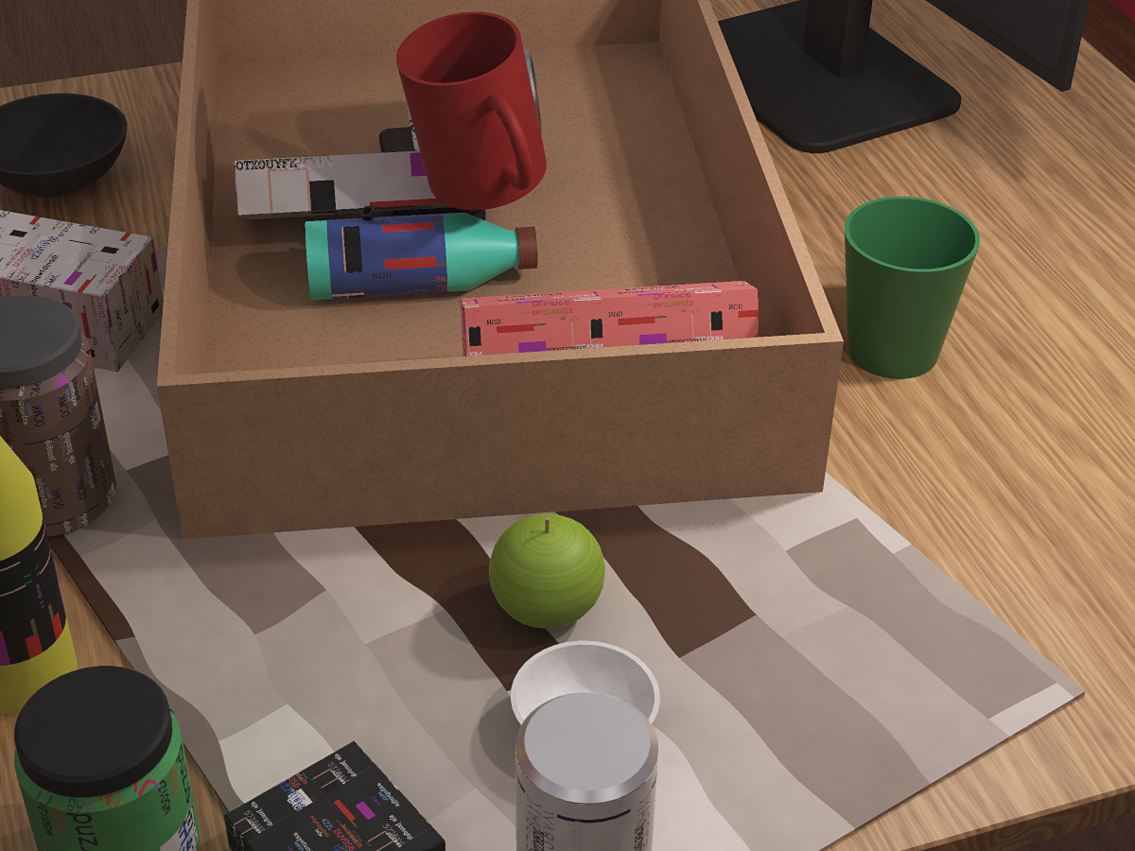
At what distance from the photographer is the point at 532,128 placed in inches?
48.41

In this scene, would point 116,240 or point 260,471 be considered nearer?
point 260,471

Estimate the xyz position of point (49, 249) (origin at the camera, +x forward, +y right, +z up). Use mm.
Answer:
(1235, -352, 120)

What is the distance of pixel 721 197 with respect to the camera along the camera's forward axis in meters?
1.37

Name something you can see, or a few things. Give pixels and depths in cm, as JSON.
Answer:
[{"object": "bottle", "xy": [411, 254], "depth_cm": 126.5}, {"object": "jar", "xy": [104, 765], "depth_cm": 84.8}]

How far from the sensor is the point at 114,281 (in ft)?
3.96

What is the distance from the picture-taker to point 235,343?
4.123 ft

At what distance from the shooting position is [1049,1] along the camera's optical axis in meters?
1.27

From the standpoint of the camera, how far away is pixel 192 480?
3.549ft

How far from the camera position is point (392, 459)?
109.0 centimetres

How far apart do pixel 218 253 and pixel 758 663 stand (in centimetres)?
54.2

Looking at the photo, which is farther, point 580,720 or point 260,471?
point 260,471

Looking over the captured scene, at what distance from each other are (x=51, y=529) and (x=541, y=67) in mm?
658

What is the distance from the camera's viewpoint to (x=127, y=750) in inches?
33.67

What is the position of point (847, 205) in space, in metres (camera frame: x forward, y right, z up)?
(1.411, 0.218, 0.171)

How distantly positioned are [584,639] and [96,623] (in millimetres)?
285

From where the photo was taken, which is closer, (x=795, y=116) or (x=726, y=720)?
(x=726, y=720)

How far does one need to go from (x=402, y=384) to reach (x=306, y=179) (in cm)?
29.3
